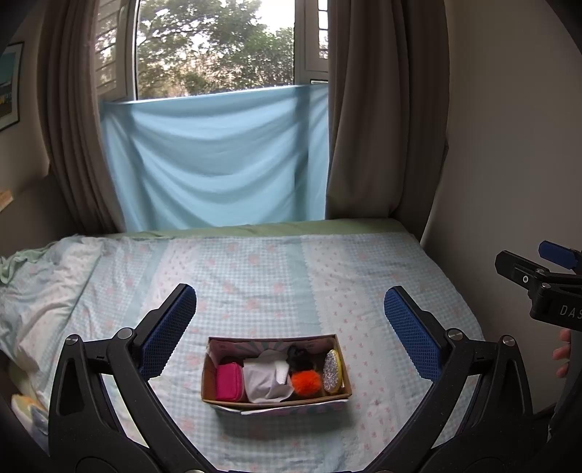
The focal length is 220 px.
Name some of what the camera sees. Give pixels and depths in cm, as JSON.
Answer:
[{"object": "bed", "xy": [364, 277], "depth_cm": 76.6}, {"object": "cardboard box", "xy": [275, 399], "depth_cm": 39.0}]

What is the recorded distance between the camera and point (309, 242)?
0.931 meters

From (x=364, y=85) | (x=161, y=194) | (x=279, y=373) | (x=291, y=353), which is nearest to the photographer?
(x=279, y=373)

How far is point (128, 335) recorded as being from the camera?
0.066m

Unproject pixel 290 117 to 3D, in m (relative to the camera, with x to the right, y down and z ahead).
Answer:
(-0.004, -0.513, 1.010)

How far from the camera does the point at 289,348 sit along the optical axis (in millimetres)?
483

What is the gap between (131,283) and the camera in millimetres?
700

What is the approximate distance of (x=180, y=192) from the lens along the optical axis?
1.138m

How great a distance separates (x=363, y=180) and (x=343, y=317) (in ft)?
2.035

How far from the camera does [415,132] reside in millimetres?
861

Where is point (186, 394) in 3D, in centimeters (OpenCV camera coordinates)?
(-27.1, 44.3, 40.3)

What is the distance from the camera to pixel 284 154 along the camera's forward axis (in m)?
1.108

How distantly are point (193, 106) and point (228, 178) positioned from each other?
428mm

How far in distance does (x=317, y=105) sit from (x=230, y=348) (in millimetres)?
1063

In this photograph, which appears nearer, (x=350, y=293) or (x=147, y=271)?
(x=350, y=293)

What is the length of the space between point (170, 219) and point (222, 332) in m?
0.903

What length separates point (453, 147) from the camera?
0.795 metres

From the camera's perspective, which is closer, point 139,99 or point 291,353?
point 291,353
